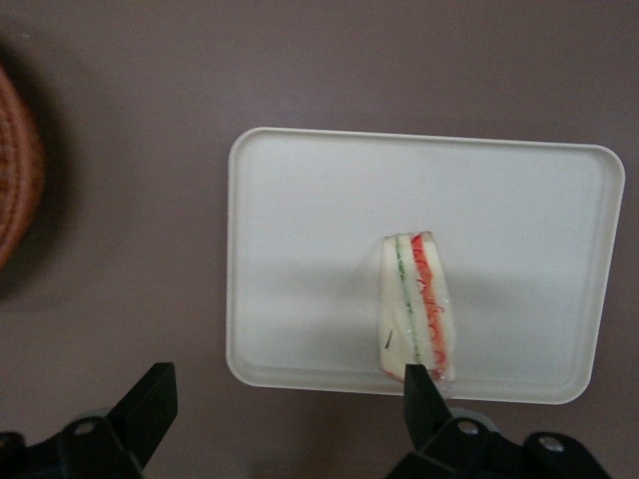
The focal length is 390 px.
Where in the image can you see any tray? column 301, row 249
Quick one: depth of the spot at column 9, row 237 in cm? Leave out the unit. 34.4
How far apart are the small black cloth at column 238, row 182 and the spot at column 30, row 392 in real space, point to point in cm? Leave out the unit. Not visible
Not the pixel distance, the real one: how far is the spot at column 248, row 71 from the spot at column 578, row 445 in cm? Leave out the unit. 37.8
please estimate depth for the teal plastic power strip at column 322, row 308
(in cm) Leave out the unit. Not in this picture
